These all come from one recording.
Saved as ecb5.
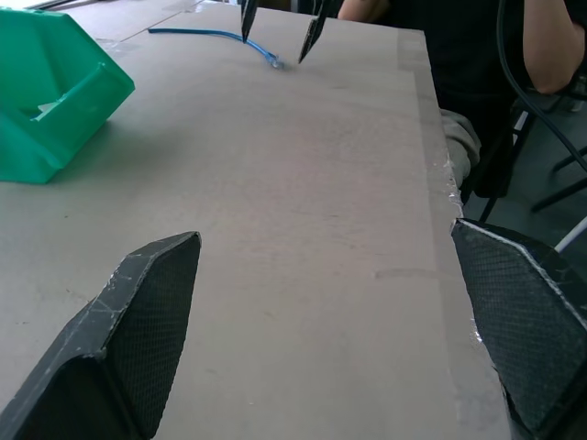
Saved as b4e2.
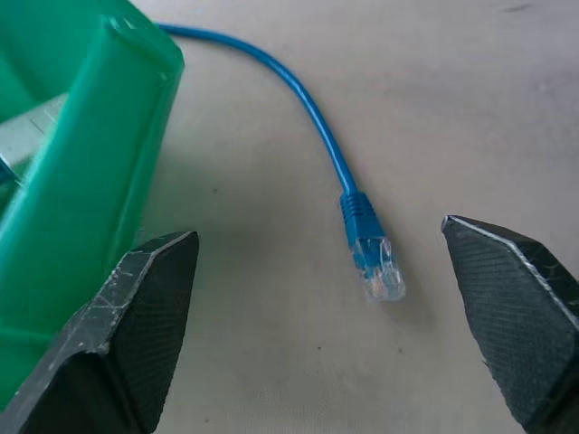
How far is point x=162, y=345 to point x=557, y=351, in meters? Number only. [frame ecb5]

0.07

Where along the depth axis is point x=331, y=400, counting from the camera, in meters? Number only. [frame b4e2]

0.10

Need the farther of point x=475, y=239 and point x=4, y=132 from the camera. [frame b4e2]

point x=4, y=132

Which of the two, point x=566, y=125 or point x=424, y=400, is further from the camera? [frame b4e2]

point x=566, y=125

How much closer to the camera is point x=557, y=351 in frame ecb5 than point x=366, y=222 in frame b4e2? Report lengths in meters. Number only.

0.06

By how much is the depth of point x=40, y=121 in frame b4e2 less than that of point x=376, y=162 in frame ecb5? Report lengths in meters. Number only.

0.17

